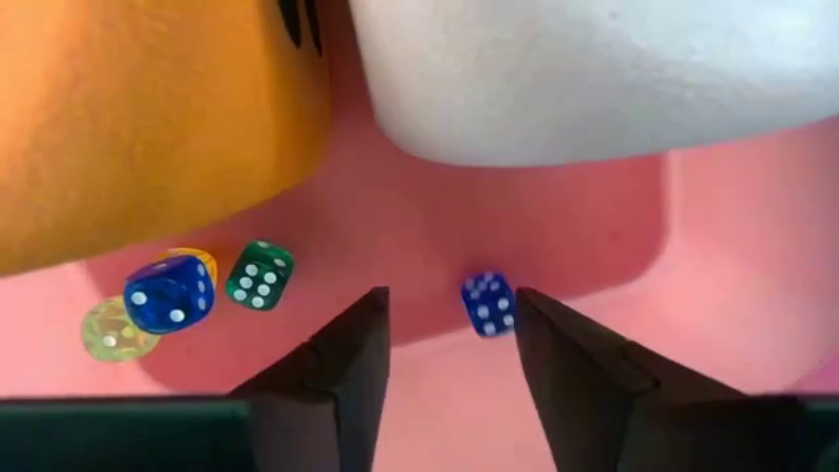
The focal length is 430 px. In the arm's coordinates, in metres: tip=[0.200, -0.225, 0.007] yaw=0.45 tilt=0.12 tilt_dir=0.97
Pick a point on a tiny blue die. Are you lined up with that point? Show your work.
Tiny blue die: at (488, 304)
Where the gripper would land: (445, 276)
Offset right in the picture ≈ 0.010 m
Offset up in the picture ≈ -0.005 m
Picture right, in the arm's axes = (cos(yaw), sin(yaw)) = (cos(0.45), sin(0.45)) = (0.900, 0.435)
Picture up, in the arm's axes = (-sin(yaw), cos(yaw)) = (-0.435, 0.900)
Move = offset right * picture right + offset up * picture up = 0.010 * (0.900, 0.435) + (-0.005) * (-0.435, 0.900) = (0.011, 0.000) m
Goal = tip + move = (0.200, -0.225) + (0.011, 0.000) = (0.211, -0.225) m
Length of the move = sqrt(0.011^2 + 0.000^2) = 0.011 m
Lined up (within 0.02 m)? 0.011 < 0.02, so yes
